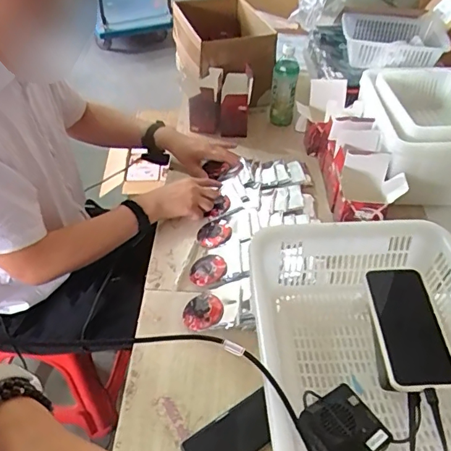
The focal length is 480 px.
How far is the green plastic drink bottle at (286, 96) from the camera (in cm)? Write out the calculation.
Endpoints: (288, 58), (279, 126)
True size: about 18.5 cm
Apparent size = sqrt((288 - 279)^2 + (126 - 58)^2) = 69 px
Distance from the camera = focal length * true size / apparent size = 480 * 18.5 / 69 = 128.7 cm
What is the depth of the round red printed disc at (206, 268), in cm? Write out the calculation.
Endpoints: (190, 270), (226, 270)
True size: about 7.1 cm
Apparent size = 226 - 190 = 36 px
Distance from the camera = focal length * true size / apparent size = 480 * 7.1 / 36 = 94.7 cm
